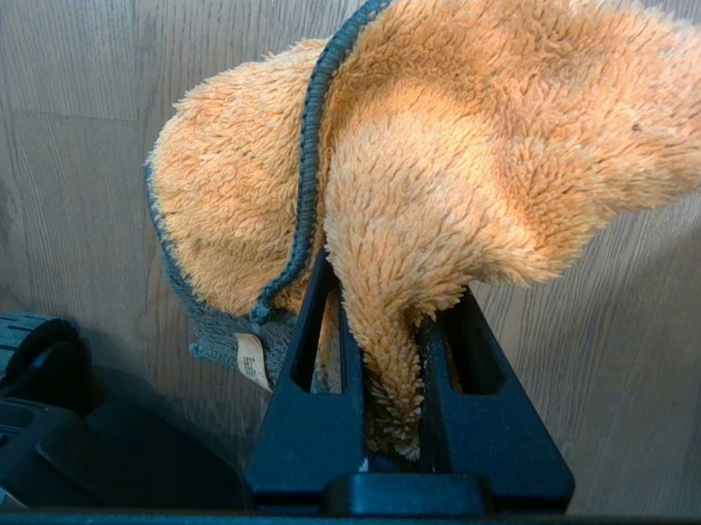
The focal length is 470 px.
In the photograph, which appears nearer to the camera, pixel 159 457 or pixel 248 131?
pixel 248 131

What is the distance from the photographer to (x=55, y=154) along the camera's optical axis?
0.459 m

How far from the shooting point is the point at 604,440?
1.717 ft

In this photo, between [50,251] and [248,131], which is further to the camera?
[50,251]

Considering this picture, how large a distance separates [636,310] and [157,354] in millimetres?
508

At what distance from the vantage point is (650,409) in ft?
1.684

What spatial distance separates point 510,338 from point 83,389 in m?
0.471

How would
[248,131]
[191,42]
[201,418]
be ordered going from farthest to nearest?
[201,418] > [191,42] > [248,131]

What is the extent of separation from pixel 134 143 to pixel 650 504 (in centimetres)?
69.1

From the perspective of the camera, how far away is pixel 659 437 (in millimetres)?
523

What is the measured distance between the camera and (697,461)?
532 mm

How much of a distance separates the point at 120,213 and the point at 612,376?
53.9cm

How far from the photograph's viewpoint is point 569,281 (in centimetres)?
46.5

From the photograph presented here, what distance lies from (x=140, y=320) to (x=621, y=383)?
1.708 ft

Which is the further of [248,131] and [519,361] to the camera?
[519,361]

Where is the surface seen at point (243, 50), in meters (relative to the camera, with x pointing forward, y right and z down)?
(0.418, -0.096, -0.189)

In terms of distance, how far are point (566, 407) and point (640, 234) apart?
199 millimetres

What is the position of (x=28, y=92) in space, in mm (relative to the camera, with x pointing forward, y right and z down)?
(443, -309, -163)

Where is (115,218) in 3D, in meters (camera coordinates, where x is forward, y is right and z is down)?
(0.474, -0.241, -0.045)

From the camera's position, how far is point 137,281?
1.617 ft

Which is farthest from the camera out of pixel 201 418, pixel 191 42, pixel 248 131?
pixel 201 418

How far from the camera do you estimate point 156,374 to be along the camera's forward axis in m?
0.524

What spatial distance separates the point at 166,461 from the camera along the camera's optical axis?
47.5 cm
